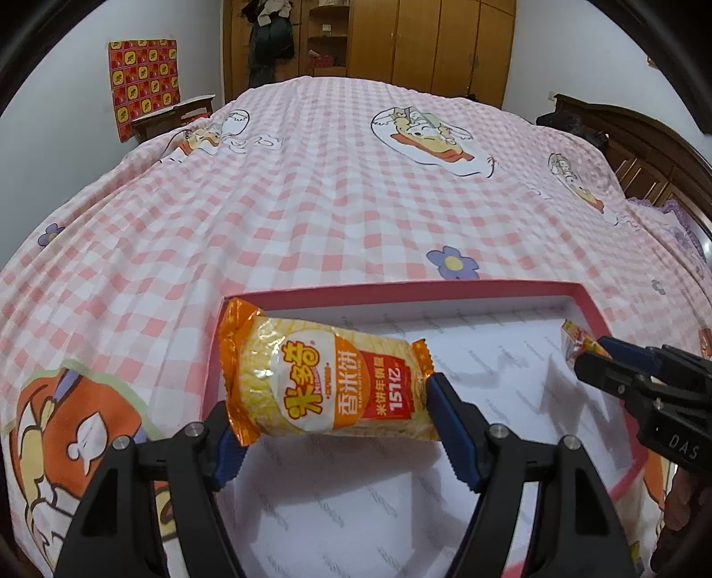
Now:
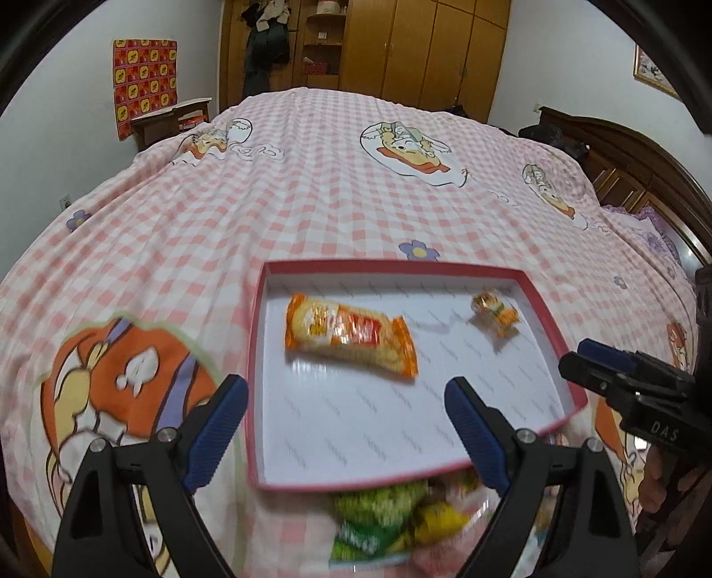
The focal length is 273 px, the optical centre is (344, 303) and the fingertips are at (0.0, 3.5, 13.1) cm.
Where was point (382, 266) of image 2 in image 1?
[404, 292]
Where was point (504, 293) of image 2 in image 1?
[559, 313]
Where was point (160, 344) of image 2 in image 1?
[109, 408]
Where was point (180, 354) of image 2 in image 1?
[130, 425]
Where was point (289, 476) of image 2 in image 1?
out of view
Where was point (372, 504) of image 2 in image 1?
out of view
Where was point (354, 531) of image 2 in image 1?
out of view
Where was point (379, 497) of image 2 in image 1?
out of view
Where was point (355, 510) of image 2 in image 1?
out of view
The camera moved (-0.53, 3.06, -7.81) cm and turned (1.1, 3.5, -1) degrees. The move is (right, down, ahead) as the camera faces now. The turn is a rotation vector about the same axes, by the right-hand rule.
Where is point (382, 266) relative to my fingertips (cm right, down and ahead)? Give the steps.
Match in image 1: (404, 292)
Lens distortion: small
With the camera's turn undone = (404, 292) rotated by (-1.1, -3.5, 1) degrees = (387, 298)
Shift in y = 298 − 266 = 32 px
Pixels from centre = 298 − 303 = -5 px
Depth = (focal length × move down − pixels from centre × move ahead) ÷ shift = (273 × 3.06 − (-5) × (-7.81)) ÷ 32 = (835.38 − 39.05) ÷ 32 = 796.33 ÷ 32 = 24.9 cm
Right of the camera = (x − centre x) × depth ÷ focal length = (382 − 344) × 24.9 ÷ 273 = 3.5 cm
Down from the camera = (y − centre y) × depth ÷ focal length = (266 − 303) × 24.9 ÷ 273 = -3.4 cm
Offset = (right, down, depth) − fingertips = (3.5, -3.4, 24.9) − (0.0, 3.5, 13.1) = (3.5, -6.9, 11.8) cm
Would closing now pinch that exact spot? no
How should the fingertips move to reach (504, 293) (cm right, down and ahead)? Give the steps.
Match in image 1: (559, 313)
Lens distortion: too large to triangulate
Estimated depth ≈ 28.1 cm
Right of the camera ≈ 18.8 cm
Down from the camera ≈ -1.3 cm
Offset = (right, down, depth) − fingertips = (18.8, -1.3, 28.1) − (0.0, 3.5, 13.1) = (18.8, -4.8, 15.0) cm
Would closing now pinch that exact spot? no
